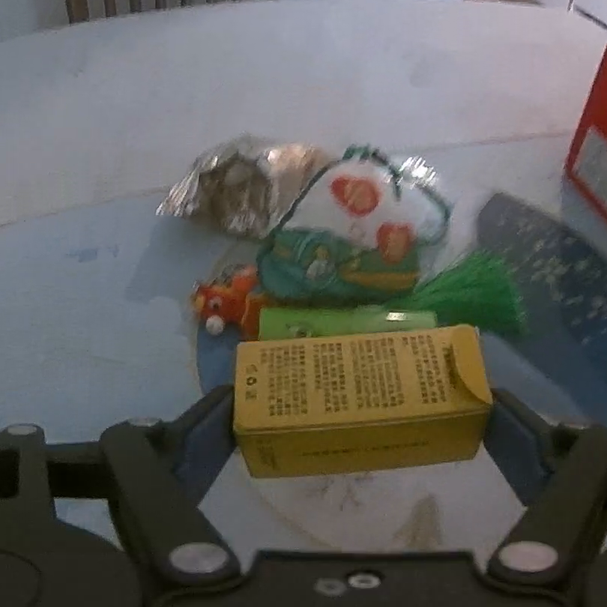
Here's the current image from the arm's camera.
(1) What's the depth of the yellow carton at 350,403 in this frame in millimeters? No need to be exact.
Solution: 123 mm
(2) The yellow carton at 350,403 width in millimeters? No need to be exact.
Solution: 33 mm
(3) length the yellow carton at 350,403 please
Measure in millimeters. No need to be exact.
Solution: 59 mm
